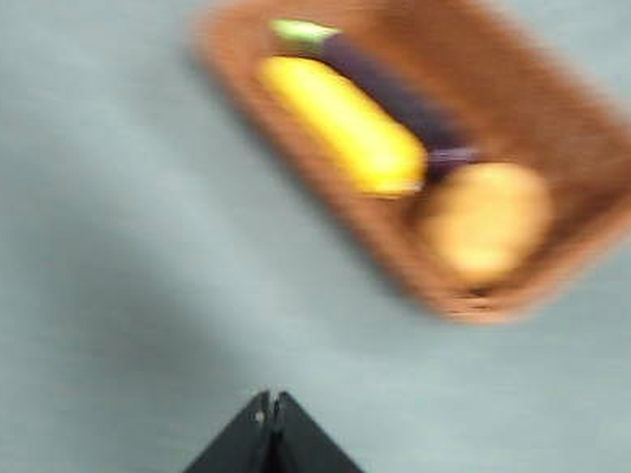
range to the spot at [539, 191] = 54.6 cm
lens-to-spot at [410, 310] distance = 48.9 cm
viewer distance to the spot at [623, 270] = 51.7 cm
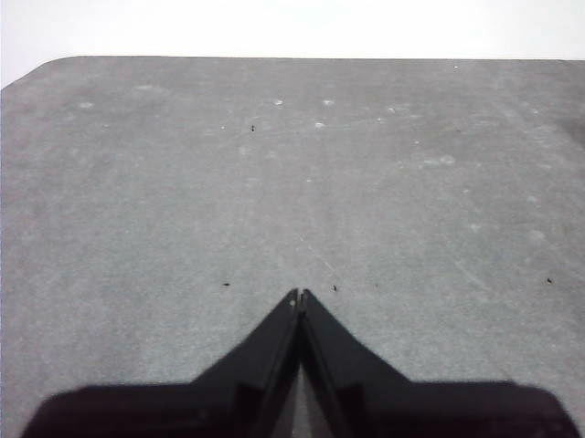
range to the spot at [489, 364] = 23.3 cm
lens-to-spot at [231, 29] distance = 67.8 cm
viewer distance to the spot at [239, 359] = 8.7 cm
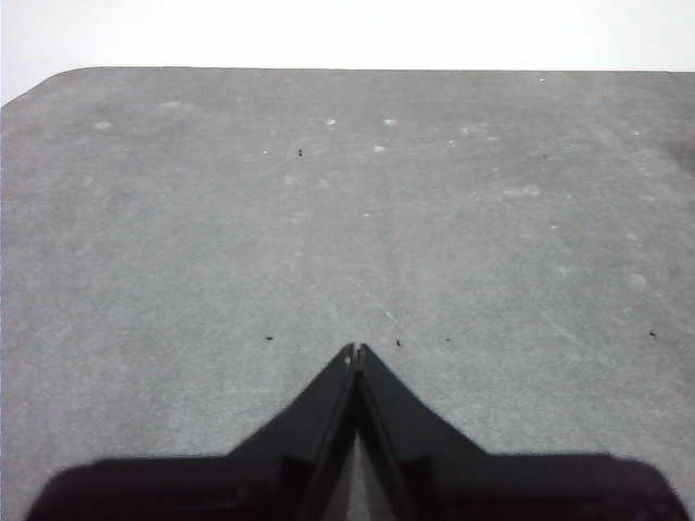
range to the spot at [365, 240] = 35.8 cm
lens-to-spot at [522, 234] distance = 36.7 cm
viewer distance to the spot at [532, 42] = 69.2 cm
